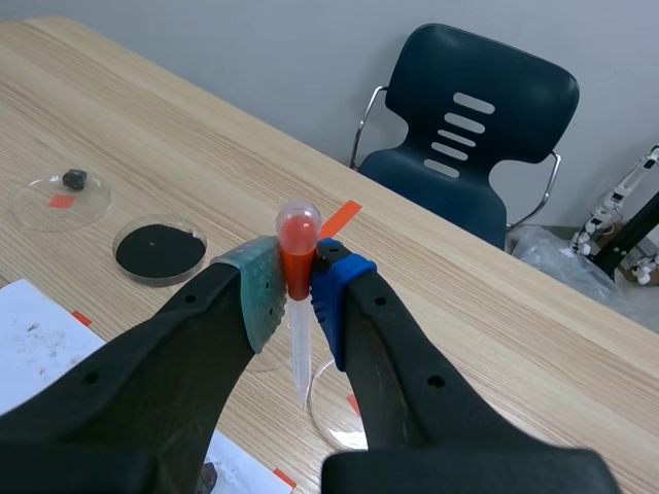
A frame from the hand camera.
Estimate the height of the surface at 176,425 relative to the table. Approximately 10.0 in.
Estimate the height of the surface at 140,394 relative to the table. Approximately 10.5 in.
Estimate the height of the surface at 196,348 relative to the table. Approximately 10.2 in.
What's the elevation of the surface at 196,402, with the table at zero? Approximately 9.9 in.
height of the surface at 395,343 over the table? Approximately 10.8 in.
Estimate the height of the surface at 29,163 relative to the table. Approximately 0.0 in.
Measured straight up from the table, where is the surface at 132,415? Approximately 10.5 in.
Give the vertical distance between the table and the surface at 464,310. Approximately 0.0 in.
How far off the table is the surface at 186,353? Approximately 10.3 in.
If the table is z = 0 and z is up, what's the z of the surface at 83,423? Approximately 10.8 in.
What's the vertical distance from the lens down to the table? Approximately 13.2 in.
